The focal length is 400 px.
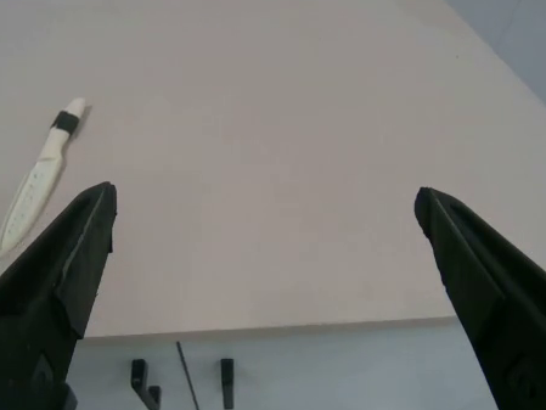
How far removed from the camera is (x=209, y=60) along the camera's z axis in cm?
47.6

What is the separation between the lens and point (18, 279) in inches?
3.00

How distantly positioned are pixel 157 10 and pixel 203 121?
0.257 m

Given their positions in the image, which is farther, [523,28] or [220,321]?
[523,28]

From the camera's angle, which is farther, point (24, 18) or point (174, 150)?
point (24, 18)

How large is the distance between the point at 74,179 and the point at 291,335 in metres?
0.229

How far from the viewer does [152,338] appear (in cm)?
27.3

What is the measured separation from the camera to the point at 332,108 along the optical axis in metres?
0.428

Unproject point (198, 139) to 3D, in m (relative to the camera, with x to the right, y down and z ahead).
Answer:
(-0.074, -0.065, 0.386)

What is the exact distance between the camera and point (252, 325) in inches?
10.97

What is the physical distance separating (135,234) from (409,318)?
0.217m

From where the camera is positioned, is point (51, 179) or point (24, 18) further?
point (24, 18)

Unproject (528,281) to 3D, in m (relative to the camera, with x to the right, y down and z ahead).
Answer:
(0.053, 0.016, 0.087)

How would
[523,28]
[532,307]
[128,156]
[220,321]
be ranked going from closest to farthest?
[532,307]
[220,321]
[128,156]
[523,28]

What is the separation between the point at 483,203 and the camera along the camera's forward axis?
0.358 metres

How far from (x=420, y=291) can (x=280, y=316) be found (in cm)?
10.7

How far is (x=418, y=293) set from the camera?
0.303m

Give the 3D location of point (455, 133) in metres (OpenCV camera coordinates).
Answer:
(0.181, -0.072, 0.414)

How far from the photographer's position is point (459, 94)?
45.6 centimetres

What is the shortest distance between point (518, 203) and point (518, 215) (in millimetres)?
14

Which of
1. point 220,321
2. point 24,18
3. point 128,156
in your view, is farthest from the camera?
point 24,18

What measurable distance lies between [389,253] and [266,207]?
0.105 m

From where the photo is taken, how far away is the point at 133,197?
334 mm
